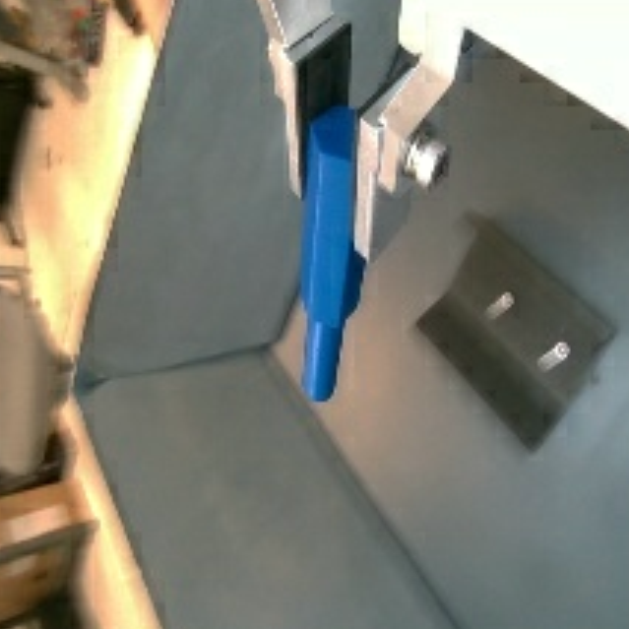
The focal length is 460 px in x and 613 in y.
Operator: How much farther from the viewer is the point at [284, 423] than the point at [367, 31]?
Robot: 7.4 cm
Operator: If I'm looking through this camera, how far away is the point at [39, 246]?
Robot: 287.4 cm
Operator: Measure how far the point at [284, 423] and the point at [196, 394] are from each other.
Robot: 11.0 cm
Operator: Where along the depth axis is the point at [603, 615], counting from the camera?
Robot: 33.6 cm
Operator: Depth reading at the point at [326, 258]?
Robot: 14.8 cm
